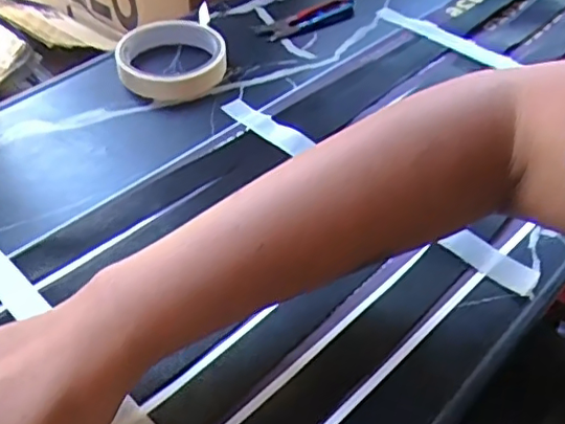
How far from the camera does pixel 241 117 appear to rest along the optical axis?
480 millimetres

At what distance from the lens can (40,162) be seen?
44.0 cm

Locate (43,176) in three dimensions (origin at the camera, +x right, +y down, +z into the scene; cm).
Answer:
(-16.7, -2.5, 43.0)

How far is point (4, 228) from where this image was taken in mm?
393

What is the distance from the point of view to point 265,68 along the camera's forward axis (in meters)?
0.53

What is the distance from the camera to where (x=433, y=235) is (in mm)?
317

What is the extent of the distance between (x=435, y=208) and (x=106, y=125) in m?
0.27

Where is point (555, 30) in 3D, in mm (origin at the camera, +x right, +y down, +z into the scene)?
(242, -161, 564)

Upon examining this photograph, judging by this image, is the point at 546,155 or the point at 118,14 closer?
the point at 546,155

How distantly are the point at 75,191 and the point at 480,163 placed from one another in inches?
10.47

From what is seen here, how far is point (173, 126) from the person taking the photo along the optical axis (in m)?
0.47

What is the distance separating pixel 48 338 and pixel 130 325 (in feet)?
0.12

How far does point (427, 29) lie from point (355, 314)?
1.047ft

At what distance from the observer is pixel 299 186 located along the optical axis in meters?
0.29

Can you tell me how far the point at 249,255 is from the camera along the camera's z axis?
27.9 cm

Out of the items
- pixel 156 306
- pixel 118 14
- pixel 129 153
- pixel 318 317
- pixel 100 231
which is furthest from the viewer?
pixel 118 14

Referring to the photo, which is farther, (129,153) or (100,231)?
(129,153)

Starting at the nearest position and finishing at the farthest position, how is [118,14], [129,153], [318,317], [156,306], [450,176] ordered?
[156,306] < [450,176] < [318,317] < [129,153] < [118,14]

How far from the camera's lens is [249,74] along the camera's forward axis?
1.712ft

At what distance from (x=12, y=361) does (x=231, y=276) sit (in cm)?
10.3

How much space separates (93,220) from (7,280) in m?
0.07

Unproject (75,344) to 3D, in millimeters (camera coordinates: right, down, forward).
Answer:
(-89, 57, 267)

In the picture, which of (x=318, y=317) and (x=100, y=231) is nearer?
(x=318, y=317)
